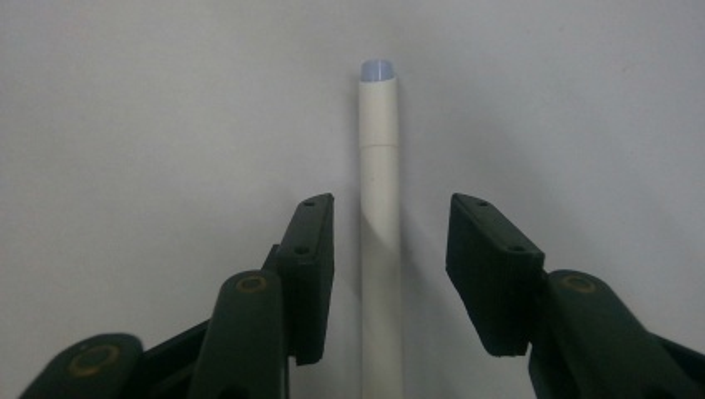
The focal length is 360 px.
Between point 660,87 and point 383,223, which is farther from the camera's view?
point 660,87

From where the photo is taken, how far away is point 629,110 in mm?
130

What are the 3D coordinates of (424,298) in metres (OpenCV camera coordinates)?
(0.025, 0.034, 0.123)

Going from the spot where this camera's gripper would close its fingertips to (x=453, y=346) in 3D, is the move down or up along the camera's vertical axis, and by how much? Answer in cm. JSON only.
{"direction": "down", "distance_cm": 4.3}

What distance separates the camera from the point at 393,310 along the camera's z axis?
0.306 ft

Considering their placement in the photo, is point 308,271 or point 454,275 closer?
point 308,271

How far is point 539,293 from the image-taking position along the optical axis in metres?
0.07

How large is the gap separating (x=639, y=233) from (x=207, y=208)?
15.1 centimetres

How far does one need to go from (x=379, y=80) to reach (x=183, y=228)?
79mm

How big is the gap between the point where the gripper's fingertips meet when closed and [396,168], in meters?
0.02

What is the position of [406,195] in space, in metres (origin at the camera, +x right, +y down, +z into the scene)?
(0.019, -0.001, 0.124)

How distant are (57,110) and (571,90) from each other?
0.576 ft

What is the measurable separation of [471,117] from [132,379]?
118 millimetres

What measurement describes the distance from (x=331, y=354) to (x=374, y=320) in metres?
0.04

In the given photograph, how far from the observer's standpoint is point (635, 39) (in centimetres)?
13.2

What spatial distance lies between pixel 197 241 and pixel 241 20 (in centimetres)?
7.6

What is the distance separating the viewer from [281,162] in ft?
0.40

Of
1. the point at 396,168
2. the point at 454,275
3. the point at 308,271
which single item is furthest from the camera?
the point at 396,168

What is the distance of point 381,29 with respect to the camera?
0.412ft

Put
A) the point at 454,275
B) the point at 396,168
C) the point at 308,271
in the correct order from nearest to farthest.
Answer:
the point at 308,271 < the point at 454,275 < the point at 396,168

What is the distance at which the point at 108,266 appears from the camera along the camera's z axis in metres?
0.12

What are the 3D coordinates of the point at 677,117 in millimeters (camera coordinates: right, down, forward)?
(119, -30, 131)

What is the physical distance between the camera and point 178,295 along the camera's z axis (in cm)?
11.7

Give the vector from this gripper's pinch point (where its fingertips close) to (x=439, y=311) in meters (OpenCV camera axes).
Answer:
(0.021, 0.032, 0.010)

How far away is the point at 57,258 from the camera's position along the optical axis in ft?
0.38

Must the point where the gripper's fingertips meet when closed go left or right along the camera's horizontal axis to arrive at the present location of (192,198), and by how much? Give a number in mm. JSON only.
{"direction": "left", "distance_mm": 61}
